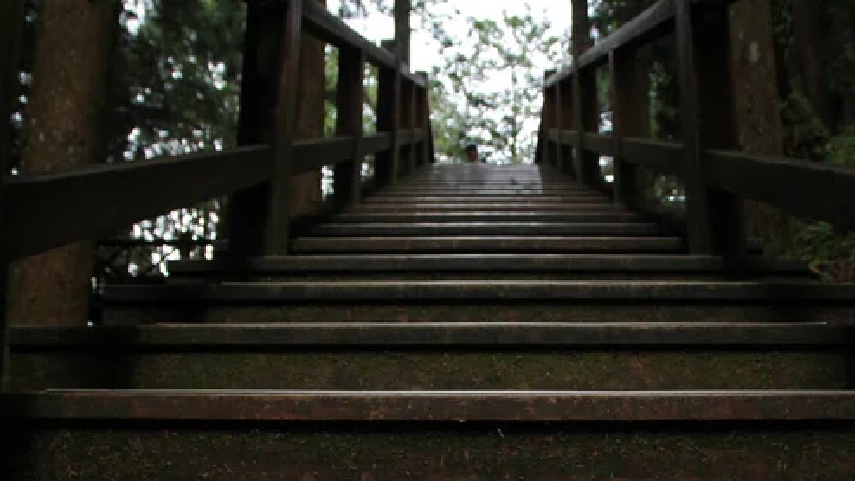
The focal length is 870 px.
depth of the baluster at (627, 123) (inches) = 169.6
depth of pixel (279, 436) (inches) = 68.9
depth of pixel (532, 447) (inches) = 68.4
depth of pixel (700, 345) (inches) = 85.7
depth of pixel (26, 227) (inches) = 67.7
